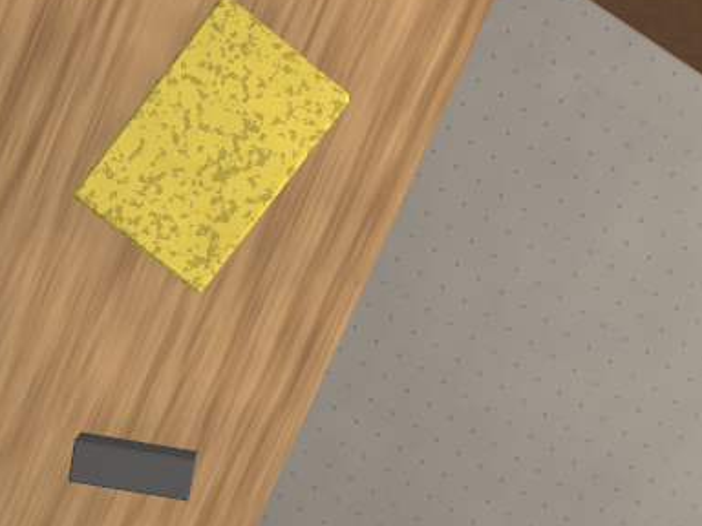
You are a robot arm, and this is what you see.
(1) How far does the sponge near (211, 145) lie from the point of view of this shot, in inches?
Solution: 15.1 inches, roughly.
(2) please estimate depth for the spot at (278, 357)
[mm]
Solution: Around 420 millimeters.
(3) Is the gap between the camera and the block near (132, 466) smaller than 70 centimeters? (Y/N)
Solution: Y
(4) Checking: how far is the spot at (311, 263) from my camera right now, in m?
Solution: It's about 0.421 meters away.
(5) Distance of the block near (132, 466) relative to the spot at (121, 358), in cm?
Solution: It comes to 5.2 centimeters.
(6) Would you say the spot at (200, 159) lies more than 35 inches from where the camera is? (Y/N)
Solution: N
